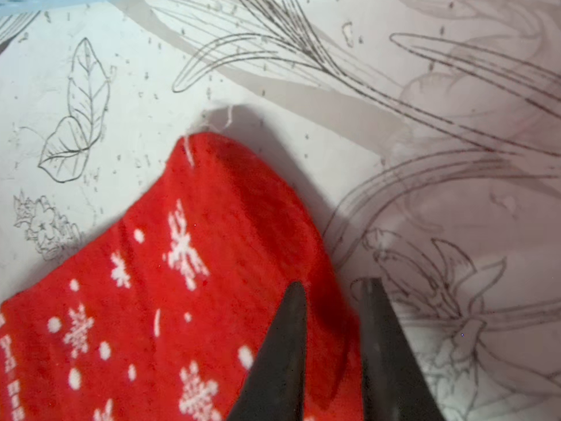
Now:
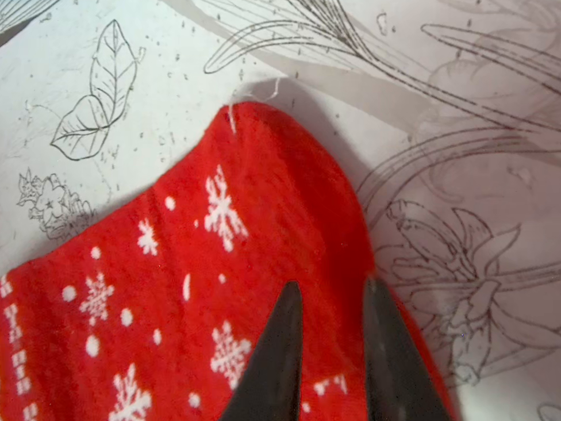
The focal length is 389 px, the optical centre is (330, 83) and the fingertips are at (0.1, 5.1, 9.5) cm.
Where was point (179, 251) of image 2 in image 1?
[149, 285]
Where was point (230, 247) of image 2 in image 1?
[192, 286]
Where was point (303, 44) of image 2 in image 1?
[268, 59]
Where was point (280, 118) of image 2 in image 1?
[235, 150]
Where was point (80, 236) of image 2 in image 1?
[60, 269]
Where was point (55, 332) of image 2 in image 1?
[43, 364]
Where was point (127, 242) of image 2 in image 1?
[102, 275]
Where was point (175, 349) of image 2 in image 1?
[147, 387]
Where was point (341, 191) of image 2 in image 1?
[301, 226]
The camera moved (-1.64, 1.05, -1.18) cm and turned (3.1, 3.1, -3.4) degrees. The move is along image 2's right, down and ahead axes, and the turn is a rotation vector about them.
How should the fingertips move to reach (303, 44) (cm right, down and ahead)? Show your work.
In image 1: (268, 59)
Lens distortion: small
Corrected for the turn = (268, 59) rotated by (-3.1, -3.1, 3.4) degrees = (247, 76)
Disparity in x = 247 - 303 = -56 px
Pixels from centre = 247 - 330 = -83 px
Depth = (focal length * move right - pixels from centre * move ahead) / disparity = (389 * (-1.64) - (-83) * (-1.18)) / (-56) = (-637.96 - 97.94) / (-56) = -735.9 / (-56) = 13.1 cm
Right of the camera = (x - centre x) * depth / focal length = (303 - 330) * 13.1 / 389 = -0.9 cm
Down from the camera = (y - centre y) * depth / focal length = (44 - 83) * 13.1 / 389 = -1.3 cm
From the fingertips = (right, down, depth) - fingertips = (-0.9, -1.3, 13.1) - (0.1, 5.1, 9.5) = (-1.0, -6.4, 3.6) cm
Between the fingers? no
